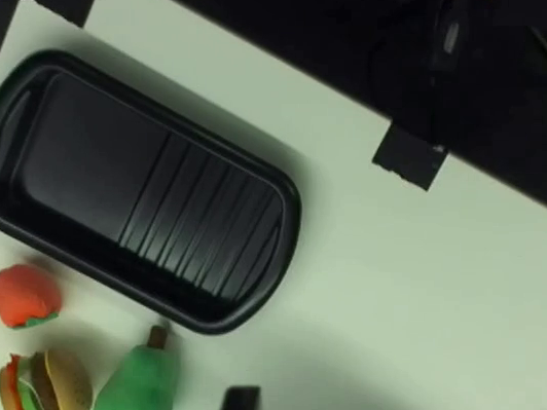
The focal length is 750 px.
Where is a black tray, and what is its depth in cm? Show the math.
Position in the image: (112, 183)
Endpoints: (89, 275), (177, 115)
Size in the image = √((177 − 89)² + (275 − 115)²) = 183 px
Physical size ≈ 15.3 cm
Depth = focal length × physical size ÷ size in the image = 750 × 15.3 ÷ 183 = 62.7 cm
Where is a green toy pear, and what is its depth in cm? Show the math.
Position in the image: (135, 399)
Endpoints: (118, 368), (172, 405)
Size in the image = √((172 − 118)² + (405 − 368)²) = 65 px
Physical size ≈ 5.6 cm
Depth = focal length × physical size ÷ size in the image = 750 × 5.6 ÷ 65 = 64.6 cm
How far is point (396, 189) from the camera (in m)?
0.60
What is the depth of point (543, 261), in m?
0.61
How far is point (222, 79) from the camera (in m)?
0.59
